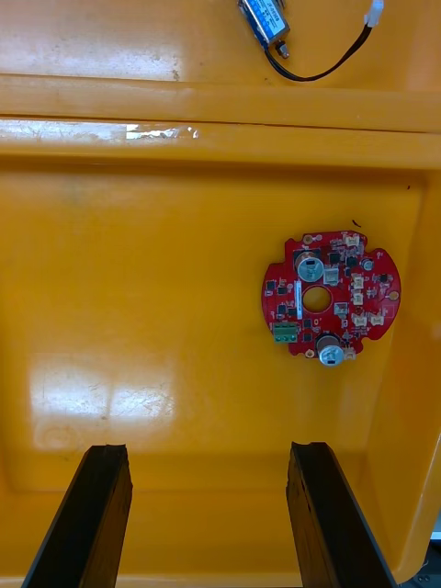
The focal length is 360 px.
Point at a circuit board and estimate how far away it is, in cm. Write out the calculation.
Location: (362, 292)
Edges: (262, 297), (400, 297)
Size in pixels = 400 - 262 = 138 px
Actual size ~ 9.1 cm
Distance from the camera = focal length * actual size / size in pixels = 360 * 9.1 / 138 = 23.7 cm
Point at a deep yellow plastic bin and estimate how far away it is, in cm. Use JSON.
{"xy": [144, 193], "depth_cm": 22.6}
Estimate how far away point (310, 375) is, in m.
0.274
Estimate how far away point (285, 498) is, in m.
0.309
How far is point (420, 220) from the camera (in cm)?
23.3
